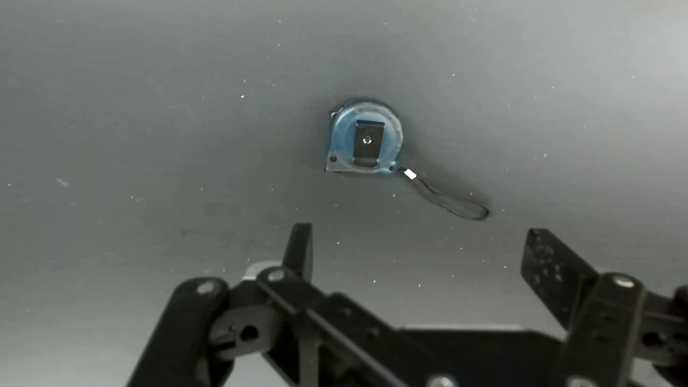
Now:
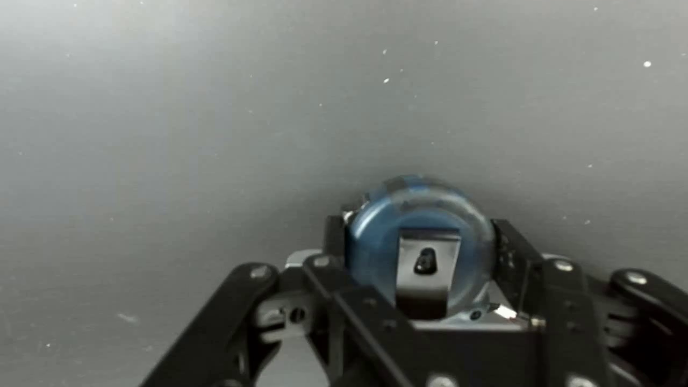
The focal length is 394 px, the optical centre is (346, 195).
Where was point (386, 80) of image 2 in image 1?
[241, 95]
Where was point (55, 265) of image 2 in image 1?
[22, 138]
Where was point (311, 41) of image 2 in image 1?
[203, 60]
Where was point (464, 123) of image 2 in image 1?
[279, 131]
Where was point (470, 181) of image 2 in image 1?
[277, 163]
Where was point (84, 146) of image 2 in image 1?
[55, 75]
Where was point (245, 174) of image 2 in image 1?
[150, 121]
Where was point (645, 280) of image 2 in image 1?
on the gripper
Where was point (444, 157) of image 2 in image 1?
[265, 146]
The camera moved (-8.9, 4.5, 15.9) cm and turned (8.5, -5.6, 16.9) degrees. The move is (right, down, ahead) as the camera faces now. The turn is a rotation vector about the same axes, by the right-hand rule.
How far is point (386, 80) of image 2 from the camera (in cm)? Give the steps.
In image 1: (241, 95)
Lens distortion: small
Corrected for the turn = (241, 95) rotated by (-8.5, 5.6, -16.9) degrees = (268, 184)
Shift in x = 268 - 386 = -118 px
Pixels from centre = 268 - 346 = -78 px
Depth = (focal length * move right - pixels from centre * move ahead) / shift = (394 * (-8.9) - (-78) * 15.9) / (-118) = (-3506.6 - (-1240.2)) / (-118) = -2266.4 / (-118) = 19.2 cm
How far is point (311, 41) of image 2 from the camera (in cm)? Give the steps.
In image 1: (203, 60)
Lens distortion: small
Corrected for the turn = (203, 60) rotated by (-8.5, 5.6, -16.9) degrees = (226, 163)
Shift in y = 163 - 41 = 122 px
Pixels from centre = 163 - 195 = -32 px
Depth = (focal length * move down - pixels from centre * move ahead) / shift = (394 * 4.5 - (-32) * 15.9) / 122 = (1773 - (-508.8)) / 122 = 2281.8 / 122 = 18.7 cm
